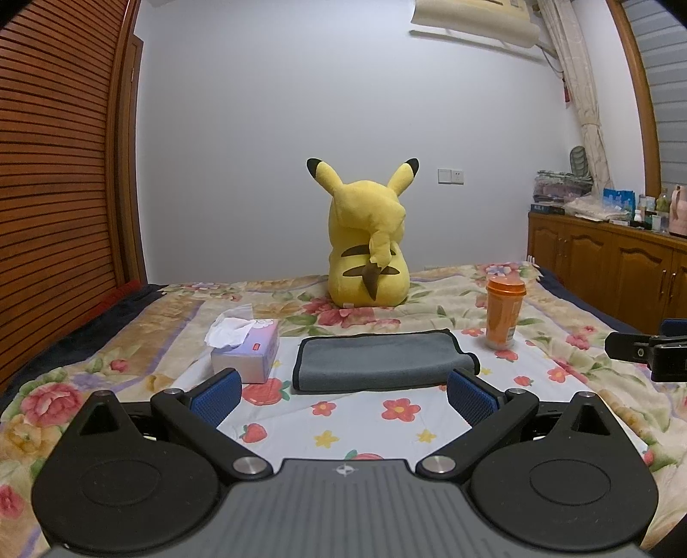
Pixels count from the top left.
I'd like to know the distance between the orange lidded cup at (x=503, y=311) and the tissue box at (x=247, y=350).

45.5cm

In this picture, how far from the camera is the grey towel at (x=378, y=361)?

52.6cm

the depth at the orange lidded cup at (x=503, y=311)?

54.6cm

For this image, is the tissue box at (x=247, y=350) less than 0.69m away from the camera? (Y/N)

Y

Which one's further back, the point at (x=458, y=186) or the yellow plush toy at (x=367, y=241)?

the point at (x=458, y=186)

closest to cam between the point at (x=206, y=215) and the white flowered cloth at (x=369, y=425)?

the white flowered cloth at (x=369, y=425)

